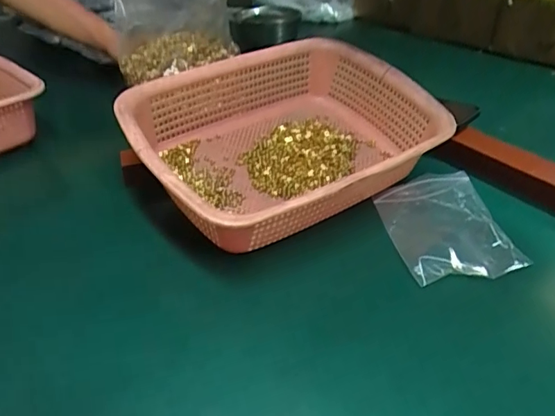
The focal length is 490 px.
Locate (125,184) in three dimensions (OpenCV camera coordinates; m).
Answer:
(-0.174, -0.027, 0.565)

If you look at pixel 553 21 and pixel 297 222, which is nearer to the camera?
pixel 297 222

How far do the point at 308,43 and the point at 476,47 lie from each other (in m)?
0.455

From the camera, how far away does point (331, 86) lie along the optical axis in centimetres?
61.1

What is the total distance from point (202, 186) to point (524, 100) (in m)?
0.582

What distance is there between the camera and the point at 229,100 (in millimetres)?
566

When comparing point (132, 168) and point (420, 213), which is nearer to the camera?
point (420, 213)

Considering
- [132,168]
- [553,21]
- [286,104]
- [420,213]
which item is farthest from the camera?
[553,21]

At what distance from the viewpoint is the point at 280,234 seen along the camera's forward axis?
444mm

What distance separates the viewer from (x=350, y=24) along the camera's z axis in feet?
3.510

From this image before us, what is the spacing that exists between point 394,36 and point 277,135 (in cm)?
60.4

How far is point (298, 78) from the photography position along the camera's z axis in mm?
601

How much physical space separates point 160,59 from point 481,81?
58.1 cm

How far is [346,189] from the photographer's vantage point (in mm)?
431

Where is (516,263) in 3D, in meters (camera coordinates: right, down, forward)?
(0.195, 0.045, 0.402)

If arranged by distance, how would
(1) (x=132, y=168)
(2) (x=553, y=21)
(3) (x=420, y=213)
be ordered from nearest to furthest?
(3) (x=420, y=213)
(1) (x=132, y=168)
(2) (x=553, y=21)

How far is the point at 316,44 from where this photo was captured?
0.588 meters

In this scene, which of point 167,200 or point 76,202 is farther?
point 76,202

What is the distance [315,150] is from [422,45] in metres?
0.565

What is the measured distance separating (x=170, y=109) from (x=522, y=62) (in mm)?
638

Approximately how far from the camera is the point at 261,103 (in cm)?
59.2

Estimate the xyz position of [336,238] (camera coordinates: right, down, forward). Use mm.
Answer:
(56, 29, 468)

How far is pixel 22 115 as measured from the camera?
23.97 inches
